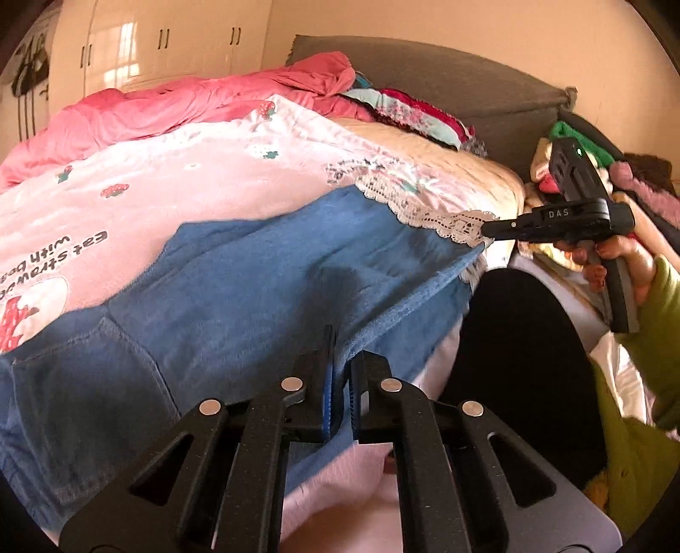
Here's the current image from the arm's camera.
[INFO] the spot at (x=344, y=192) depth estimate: 32.6 centimetres
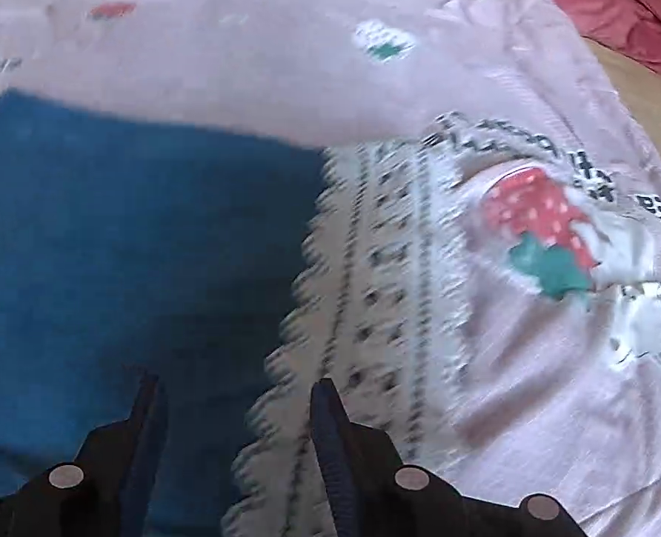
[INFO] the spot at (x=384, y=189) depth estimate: 22.3 centimetres
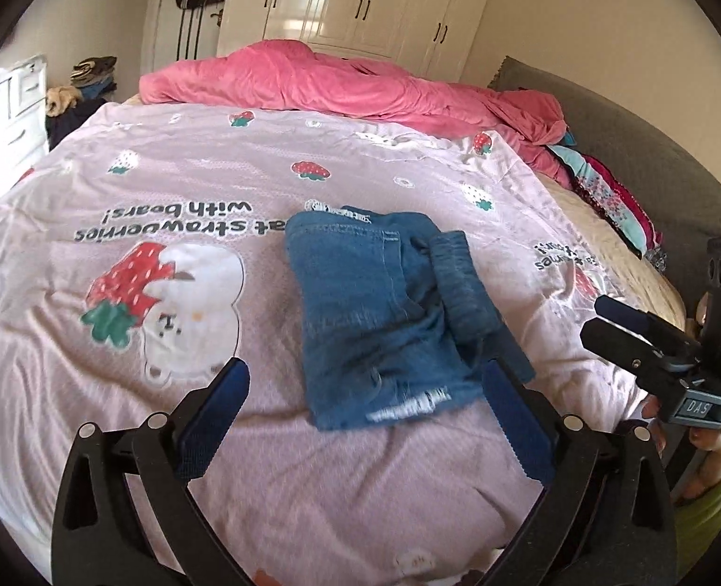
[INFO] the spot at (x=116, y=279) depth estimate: 18.7 centimetres
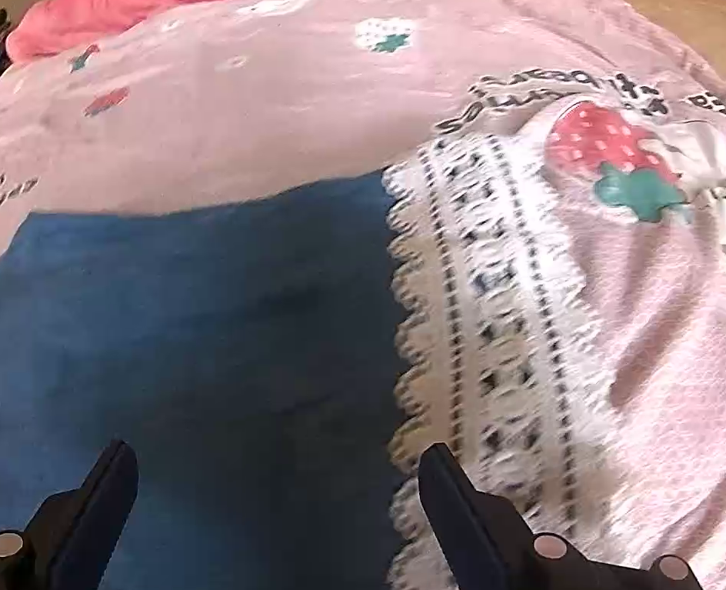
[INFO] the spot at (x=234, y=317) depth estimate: 18.1 centimetres
